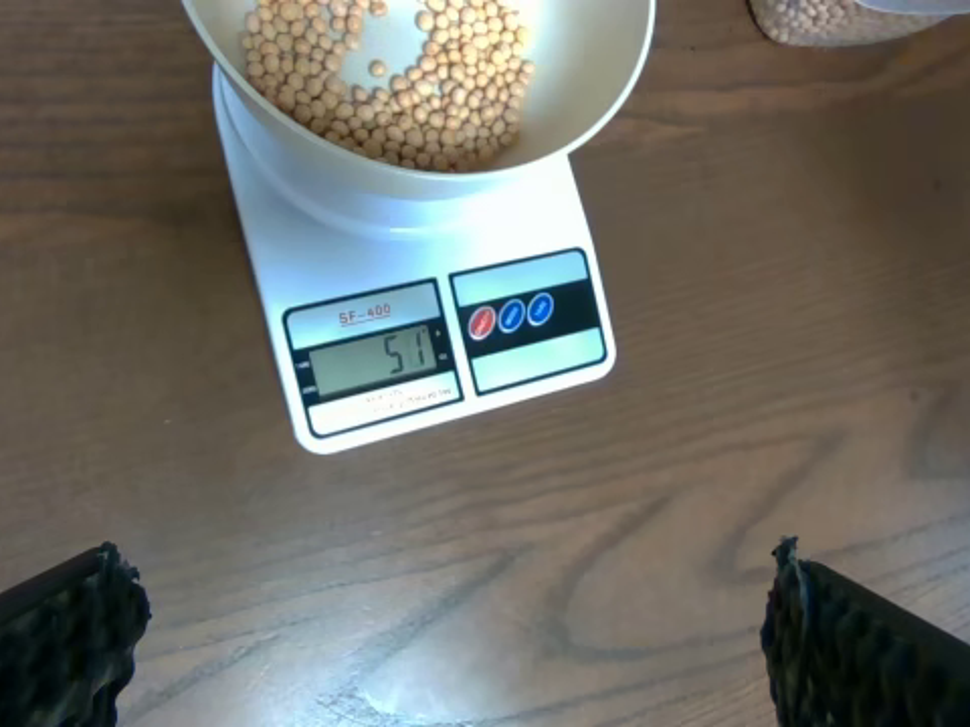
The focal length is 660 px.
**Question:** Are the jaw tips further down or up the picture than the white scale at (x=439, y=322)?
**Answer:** down

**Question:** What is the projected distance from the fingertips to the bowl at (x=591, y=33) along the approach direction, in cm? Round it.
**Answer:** 22 cm

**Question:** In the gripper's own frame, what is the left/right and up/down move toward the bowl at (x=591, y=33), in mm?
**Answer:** right: 52 mm, up: 76 mm

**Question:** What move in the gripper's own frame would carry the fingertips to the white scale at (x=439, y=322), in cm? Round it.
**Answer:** left: 1 cm, down: 4 cm, forward: 19 cm

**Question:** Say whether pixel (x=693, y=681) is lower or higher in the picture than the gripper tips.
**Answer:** lower

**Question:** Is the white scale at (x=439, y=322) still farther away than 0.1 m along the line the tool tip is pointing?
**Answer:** yes

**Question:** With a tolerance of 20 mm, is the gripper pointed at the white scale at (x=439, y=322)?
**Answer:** no

